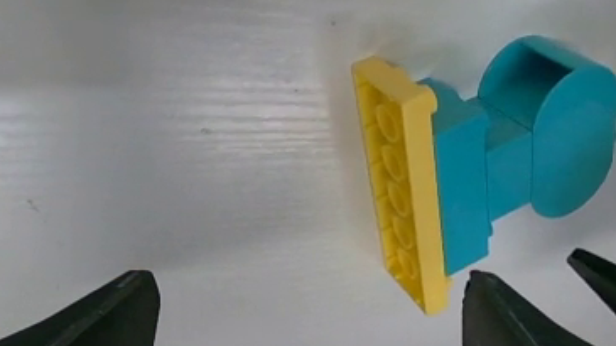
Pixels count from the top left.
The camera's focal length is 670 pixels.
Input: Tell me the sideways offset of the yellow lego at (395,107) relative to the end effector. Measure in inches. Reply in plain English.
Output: Laterally, the yellow lego at (395,107) lies away from the gripper tips by 1.2 inches to the right.
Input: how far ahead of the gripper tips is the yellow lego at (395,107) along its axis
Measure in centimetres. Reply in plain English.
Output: In the pointing direction, the distance still to close between the jaws and the yellow lego at (395,107) is 7.1 centimetres.
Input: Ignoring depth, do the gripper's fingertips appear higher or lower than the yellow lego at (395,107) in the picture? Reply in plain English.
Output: The gripper's fingertips are lower in the picture.
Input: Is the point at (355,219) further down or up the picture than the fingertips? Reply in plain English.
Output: In the picture, the point at (355,219) appears further up.
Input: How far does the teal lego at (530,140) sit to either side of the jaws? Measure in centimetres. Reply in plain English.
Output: The sideways correction needed to align the end effector with the teal lego at (530,140) is 7.9 centimetres to the right.
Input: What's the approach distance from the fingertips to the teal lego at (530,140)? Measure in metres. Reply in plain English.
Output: The fingertips would come level with the teal lego at (530,140) after a forward move of 0.082 metres.
